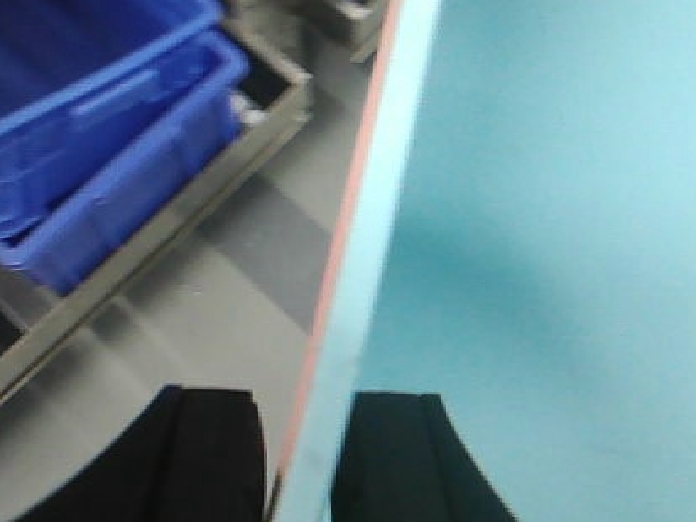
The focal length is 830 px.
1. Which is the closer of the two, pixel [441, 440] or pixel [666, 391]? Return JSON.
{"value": "pixel [441, 440]"}
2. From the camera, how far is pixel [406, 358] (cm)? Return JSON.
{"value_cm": 21.1}
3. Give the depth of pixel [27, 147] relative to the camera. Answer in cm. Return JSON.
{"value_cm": 77.2}
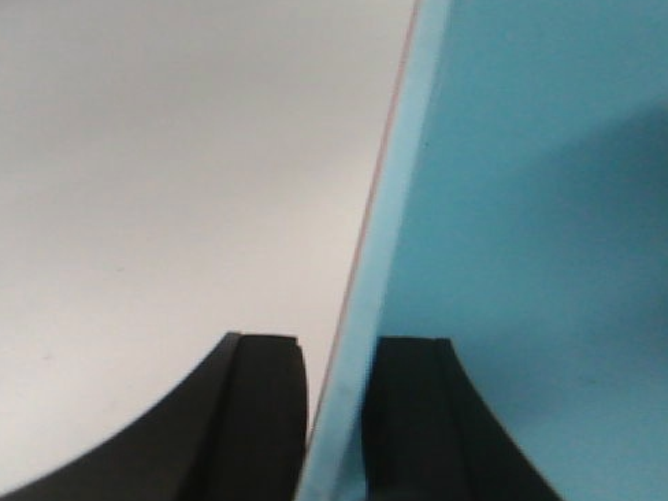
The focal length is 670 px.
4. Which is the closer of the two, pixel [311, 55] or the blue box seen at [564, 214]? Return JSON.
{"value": "blue box seen at [564, 214]"}
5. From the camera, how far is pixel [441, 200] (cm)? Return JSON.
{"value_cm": 18.0}
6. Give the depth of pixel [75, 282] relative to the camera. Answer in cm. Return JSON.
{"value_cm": 35.1}
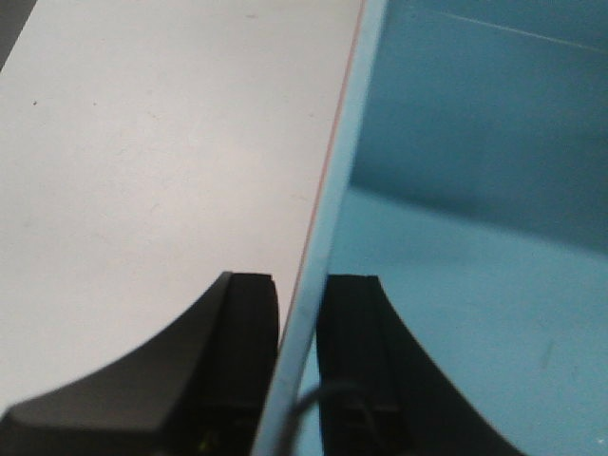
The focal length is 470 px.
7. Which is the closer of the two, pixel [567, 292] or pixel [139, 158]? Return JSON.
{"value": "pixel [567, 292]"}
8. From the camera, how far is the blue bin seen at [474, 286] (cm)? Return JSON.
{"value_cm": 19.8}
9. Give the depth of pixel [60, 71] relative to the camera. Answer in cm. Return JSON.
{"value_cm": 38.5}
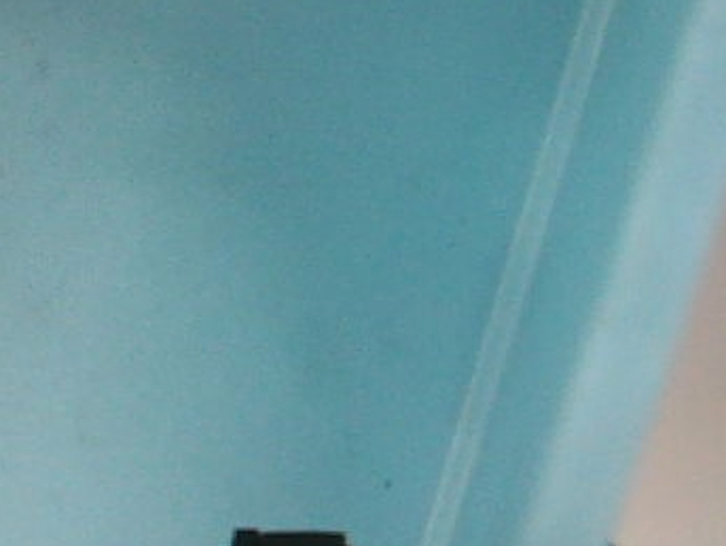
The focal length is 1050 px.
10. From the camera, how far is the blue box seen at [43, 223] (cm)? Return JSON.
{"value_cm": 18.2}
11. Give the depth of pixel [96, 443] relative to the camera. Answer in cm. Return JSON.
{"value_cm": 18.2}
